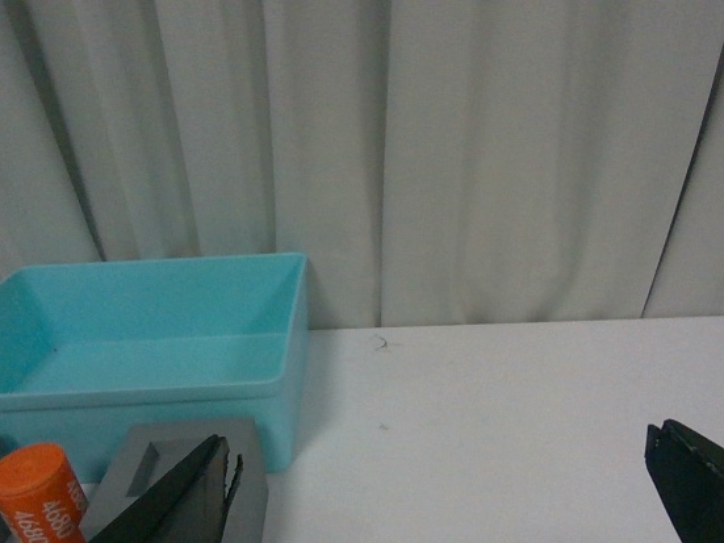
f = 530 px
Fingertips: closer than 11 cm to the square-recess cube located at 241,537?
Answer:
No.
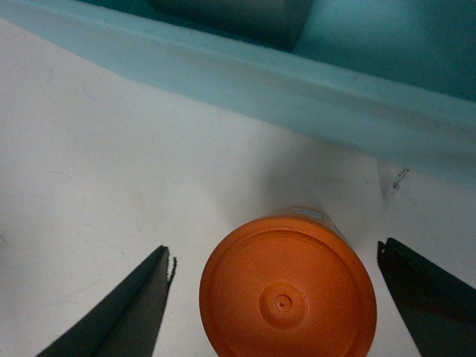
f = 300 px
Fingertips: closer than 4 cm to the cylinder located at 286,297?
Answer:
Yes.
